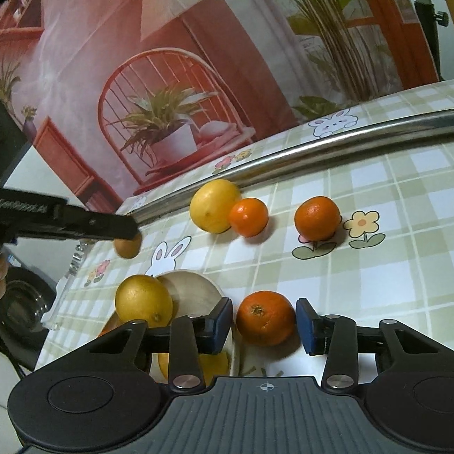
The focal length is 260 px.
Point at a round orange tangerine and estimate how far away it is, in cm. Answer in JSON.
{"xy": [264, 318], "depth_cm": 13.1}
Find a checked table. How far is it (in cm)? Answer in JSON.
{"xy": [433, 262], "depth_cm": 14.6}
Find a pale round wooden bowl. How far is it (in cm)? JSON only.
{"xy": [192, 290], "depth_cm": 22.6}
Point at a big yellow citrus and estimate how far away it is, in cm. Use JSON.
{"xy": [143, 300], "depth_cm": 19.9}
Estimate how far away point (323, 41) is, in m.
0.430
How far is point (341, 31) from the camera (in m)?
0.404
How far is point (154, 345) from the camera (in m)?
0.085
